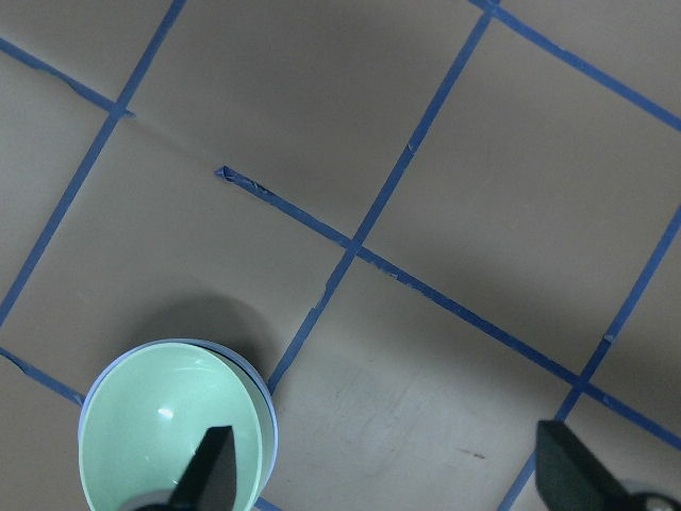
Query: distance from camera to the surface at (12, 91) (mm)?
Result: 431 millimeters.
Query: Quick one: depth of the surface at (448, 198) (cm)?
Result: 43.8 centimeters.
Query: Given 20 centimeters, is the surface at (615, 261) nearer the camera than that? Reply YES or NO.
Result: NO.
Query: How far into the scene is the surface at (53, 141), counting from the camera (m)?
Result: 0.432 meters.
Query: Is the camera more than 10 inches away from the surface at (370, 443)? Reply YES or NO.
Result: YES.
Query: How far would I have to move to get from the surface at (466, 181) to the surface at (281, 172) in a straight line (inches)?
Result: 6.5 inches.
